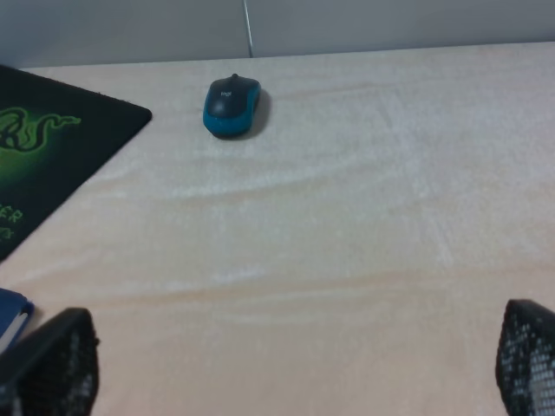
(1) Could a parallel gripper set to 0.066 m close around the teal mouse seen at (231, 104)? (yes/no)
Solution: yes
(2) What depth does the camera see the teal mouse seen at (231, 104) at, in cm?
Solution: 54.7 cm
